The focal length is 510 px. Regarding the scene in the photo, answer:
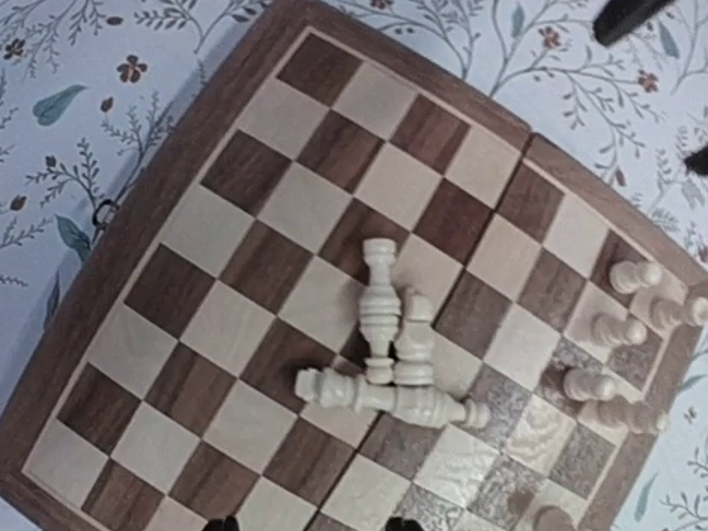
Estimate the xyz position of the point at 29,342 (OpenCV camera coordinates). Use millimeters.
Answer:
(-159, 37, 215)

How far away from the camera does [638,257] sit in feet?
0.782

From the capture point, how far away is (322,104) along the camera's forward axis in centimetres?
22.5

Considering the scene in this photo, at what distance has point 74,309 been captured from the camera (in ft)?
0.651

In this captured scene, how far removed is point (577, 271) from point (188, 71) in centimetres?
21.9

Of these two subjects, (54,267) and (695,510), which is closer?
(54,267)

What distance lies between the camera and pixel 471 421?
20.1 cm

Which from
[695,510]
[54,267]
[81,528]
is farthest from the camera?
[695,510]

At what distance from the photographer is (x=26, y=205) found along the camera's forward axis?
8.80 inches

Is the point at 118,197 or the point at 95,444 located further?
the point at 118,197

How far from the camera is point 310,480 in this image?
0.202 m

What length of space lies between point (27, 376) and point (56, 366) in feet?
0.052

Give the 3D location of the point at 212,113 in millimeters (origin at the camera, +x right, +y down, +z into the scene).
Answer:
(-63, -69, 218)

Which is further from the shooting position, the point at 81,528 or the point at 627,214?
the point at 627,214

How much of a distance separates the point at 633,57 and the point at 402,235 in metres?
0.216

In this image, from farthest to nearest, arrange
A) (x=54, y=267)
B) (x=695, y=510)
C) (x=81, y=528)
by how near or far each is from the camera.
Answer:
(x=695, y=510) > (x=54, y=267) > (x=81, y=528)

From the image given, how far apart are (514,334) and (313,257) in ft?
0.316

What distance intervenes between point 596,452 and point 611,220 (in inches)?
4.51

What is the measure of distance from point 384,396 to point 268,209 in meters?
0.091

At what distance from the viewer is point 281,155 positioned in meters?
0.219

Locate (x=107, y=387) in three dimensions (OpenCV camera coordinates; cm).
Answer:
(-10.4, 5.2, 19.6)

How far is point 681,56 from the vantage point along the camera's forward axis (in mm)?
295

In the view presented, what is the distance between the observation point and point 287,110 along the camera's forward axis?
0.223 metres
